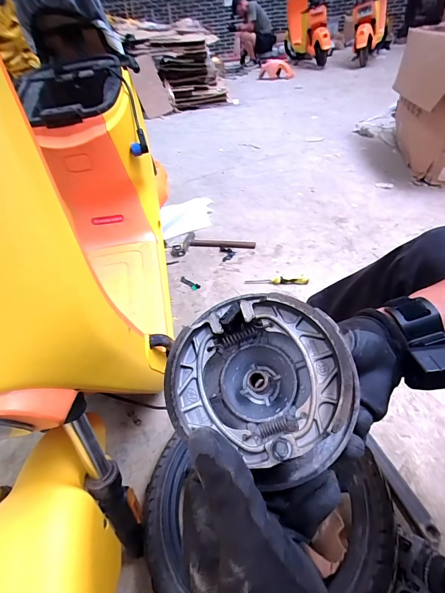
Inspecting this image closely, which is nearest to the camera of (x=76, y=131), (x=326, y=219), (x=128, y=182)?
(x=76, y=131)

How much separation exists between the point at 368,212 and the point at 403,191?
0.934 feet

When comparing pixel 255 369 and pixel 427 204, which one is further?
pixel 427 204

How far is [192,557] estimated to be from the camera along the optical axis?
15.5 cm

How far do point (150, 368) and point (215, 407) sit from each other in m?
0.27

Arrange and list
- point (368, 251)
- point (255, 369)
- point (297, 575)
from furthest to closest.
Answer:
point (368, 251), point (255, 369), point (297, 575)

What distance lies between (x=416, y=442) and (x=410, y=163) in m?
1.46

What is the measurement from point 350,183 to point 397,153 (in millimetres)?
525

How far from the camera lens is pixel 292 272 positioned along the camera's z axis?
40.14 inches

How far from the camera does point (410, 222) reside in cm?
118.4

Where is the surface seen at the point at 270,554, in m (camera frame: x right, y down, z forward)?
(0.020, 0.107, 0.128)

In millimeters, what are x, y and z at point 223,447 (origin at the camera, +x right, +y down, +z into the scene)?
(0, 80, 163)

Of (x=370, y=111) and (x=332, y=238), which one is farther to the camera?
(x=370, y=111)

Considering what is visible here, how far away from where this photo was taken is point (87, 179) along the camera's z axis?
0.74 metres

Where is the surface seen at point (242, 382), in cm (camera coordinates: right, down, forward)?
(1.6, 6.6, 23.7)

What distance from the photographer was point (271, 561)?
12.6 cm

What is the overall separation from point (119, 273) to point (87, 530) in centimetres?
55.7

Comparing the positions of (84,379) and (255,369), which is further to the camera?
(84,379)

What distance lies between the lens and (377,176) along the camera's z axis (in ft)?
5.04

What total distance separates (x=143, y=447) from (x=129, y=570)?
19.6cm

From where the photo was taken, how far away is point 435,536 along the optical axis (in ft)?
1.63

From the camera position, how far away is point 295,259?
3.568ft

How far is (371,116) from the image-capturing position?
220.8 cm
